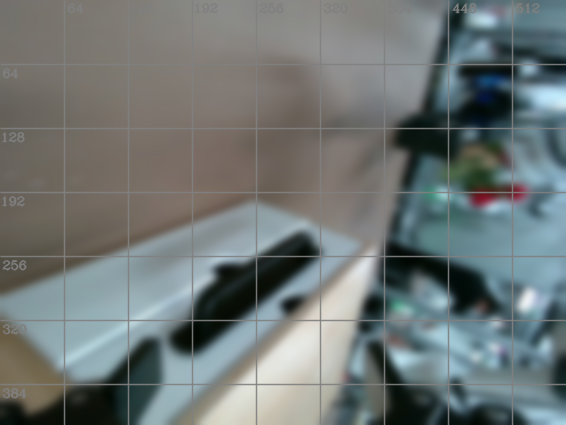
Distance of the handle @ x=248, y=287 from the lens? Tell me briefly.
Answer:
The estimated depth of the handle @ x=248, y=287 from the camera is 29.2cm.
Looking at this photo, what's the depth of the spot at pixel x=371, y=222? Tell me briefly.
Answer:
Measured from the camera, the spot at pixel x=371, y=222 is 124.2cm away.
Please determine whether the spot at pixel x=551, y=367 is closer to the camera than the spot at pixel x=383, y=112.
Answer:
yes
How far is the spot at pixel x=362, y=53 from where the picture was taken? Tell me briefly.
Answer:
The spot at pixel x=362, y=53 has a depth from the camera of 71.8cm.
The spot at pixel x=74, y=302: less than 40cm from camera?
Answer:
yes
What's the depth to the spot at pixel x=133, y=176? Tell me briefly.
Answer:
From where the picture was taken, the spot at pixel x=133, y=176 is about 35.3cm away.
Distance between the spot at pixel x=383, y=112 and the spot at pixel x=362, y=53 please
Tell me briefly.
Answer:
The Euclidean distance from the spot at pixel x=383, y=112 to the spot at pixel x=362, y=53 measures 27.5cm.
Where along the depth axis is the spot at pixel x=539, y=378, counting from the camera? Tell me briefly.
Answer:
The spot at pixel x=539, y=378 sits 67.7cm from the camera.
